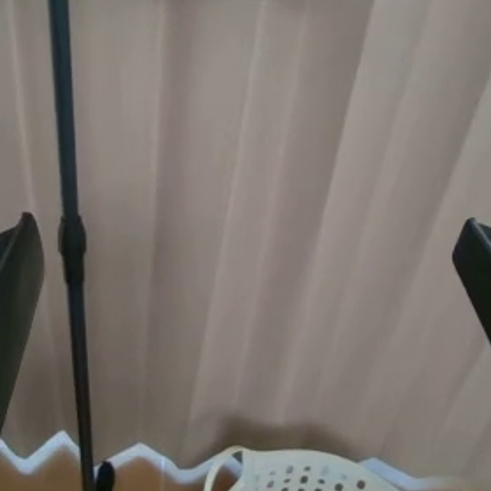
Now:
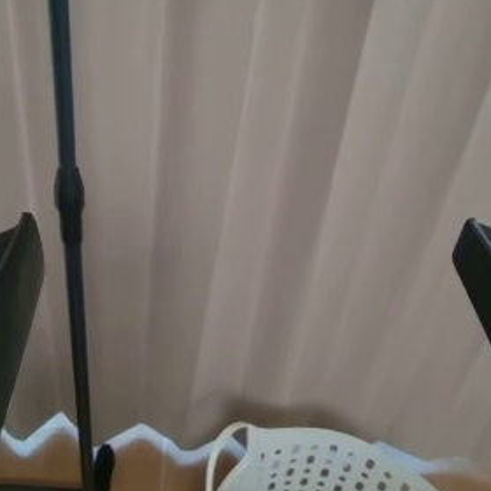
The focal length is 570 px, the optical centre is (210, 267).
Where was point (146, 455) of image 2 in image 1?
[145, 474]
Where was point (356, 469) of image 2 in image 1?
[348, 489]
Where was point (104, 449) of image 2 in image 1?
[105, 467]
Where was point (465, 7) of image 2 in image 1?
[447, 60]
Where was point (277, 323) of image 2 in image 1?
[272, 348]
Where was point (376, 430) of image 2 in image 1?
[369, 447]
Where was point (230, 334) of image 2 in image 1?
[226, 358]
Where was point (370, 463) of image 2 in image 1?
[361, 484]
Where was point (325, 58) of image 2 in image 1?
[315, 106]
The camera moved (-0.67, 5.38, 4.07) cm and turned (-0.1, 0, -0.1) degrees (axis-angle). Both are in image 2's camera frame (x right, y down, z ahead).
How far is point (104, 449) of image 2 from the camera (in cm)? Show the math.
In image 1: (105, 467)
Lens distortion: small
Without the rotation = (105, 467) rotated by (0.1, 0, 0.1) degrees = (105, 466)
Parallax in y = 466 - 449 = 17 px
Pixels from centre = 466 - 267 = 199 px
Depth = (focal length × move down - pixels from centre × move ahead) / parallax = (570 × 5.38 - 199 × 4.07) / 17 = (3066.6 - 809.93) / 17 = 2256.67 / 17 = 132.7 cm
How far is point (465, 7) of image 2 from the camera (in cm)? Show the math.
In image 1: (447, 60)
Lens distortion: small
Without the rotation = (447, 60) rotated by (0.1, 0, 0.1) degrees = (448, 59)
Parallax in y = 59 - 7 = 52 px
Pixels from centre = 59 - 267 = -208 px
Depth = (focal length × move down - pixels from centre × move ahead) / parallax = (570 × 5.38 - (-208) × 4.07) / 52 = (3066.6 - (-846.56)) / 52 = 3913.16 / 52 = 75.3 cm
